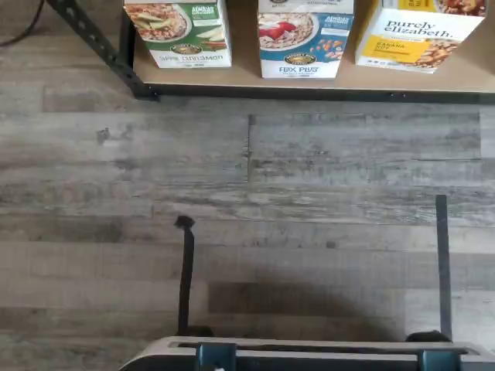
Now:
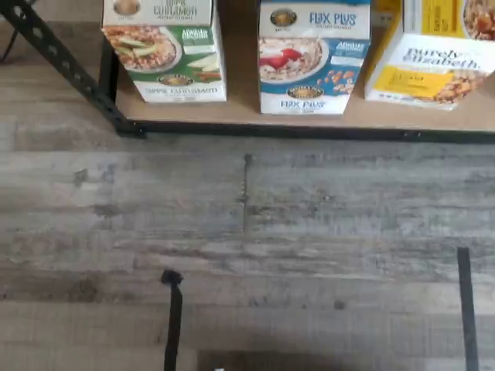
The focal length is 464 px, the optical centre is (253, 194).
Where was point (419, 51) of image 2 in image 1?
[398, 23]
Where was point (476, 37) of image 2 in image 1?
[446, 11]
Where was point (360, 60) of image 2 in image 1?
[346, 31]
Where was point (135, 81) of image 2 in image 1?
[151, 50]
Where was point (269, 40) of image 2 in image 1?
[267, 15]
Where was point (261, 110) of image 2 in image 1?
[262, 74]
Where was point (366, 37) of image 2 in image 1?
[351, 12]
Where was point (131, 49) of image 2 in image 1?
[148, 23]
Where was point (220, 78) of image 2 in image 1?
[226, 47]
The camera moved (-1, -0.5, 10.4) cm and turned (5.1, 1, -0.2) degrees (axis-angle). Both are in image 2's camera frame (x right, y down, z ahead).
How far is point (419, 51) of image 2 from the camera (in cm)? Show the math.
Same point in image 1: (398, 23)
Lens distortion: small
With the camera's turn undone = (398, 23) rotated by (-5.1, -1, 0.2) degrees = (386, 70)
Parallax in x = 386 - 419 = -33 px
Pixels from centre = 386 - 253 = 133 px
Depth = (focal length · move right - pixels from centre · move ahead) / parallax = (464 · (-1) - 133 · 10.4) / (-33) = (-464 - 1383.2) / (-33) = -1847.2 / (-33) = 56.0 cm
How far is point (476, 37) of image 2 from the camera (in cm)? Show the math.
Same point in image 1: (446, 11)
Lens distortion: small
With the camera's turn undone = (446, 11) rotated by (-5.1, -1, 0.2) degrees = (431, 59)
Parallax in x = 431 - 476 = -45 px
Pixels from centre = 431 - 253 = 178 px
Depth = (focal length · move right - pixels from centre · move ahead) / parallax = (464 · (-1) - 178 · 10.4) / (-45) = (-464 - 1851.2) / (-45) = -2315.2 / (-45) = 51.4 cm
